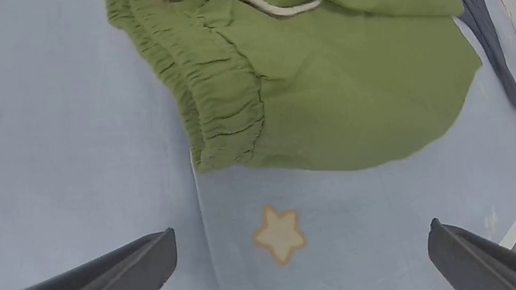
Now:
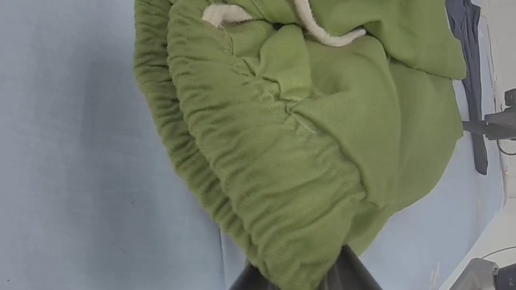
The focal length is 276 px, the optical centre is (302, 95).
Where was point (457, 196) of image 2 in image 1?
[496, 138]
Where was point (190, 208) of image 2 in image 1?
[170, 182]
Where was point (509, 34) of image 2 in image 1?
out of view
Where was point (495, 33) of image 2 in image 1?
out of view
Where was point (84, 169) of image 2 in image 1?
[75, 161]
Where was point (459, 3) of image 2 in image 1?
out of view
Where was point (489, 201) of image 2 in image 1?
out of view
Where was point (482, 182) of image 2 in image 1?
out of view
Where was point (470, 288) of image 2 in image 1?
out of view
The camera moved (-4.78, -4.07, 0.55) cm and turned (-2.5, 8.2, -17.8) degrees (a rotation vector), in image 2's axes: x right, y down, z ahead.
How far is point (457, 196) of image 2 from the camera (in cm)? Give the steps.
Same point in image 1: (496, 138)
Lens distortion: too large to triangulate
Depth by eye: about 43.4 cm
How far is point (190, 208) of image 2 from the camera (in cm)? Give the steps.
Same point in image 1: (170, 182)
Lens distortion: too large to triangulate
Depth by eye: about 12.4 cm
